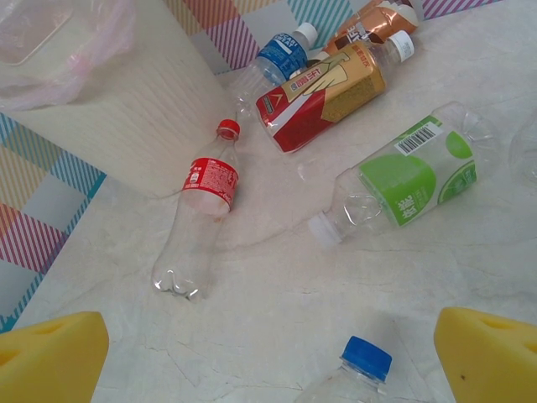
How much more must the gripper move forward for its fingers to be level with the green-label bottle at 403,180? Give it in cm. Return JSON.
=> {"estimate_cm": 16.7}
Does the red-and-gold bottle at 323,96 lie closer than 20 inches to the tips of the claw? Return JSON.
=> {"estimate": true}
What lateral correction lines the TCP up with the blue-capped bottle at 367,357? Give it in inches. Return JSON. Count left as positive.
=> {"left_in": -2.6}
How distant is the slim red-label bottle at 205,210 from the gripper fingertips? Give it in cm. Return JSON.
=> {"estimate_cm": 30.9}
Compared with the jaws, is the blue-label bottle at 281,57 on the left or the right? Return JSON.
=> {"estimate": "right"}
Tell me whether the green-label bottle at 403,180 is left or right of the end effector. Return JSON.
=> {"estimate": "right"}
